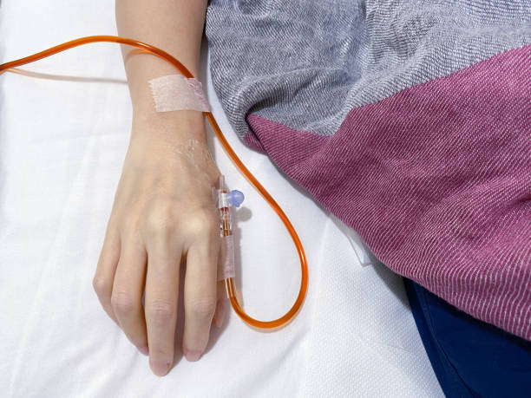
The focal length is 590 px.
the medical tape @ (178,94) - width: 26 mm
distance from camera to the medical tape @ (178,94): 416 mm
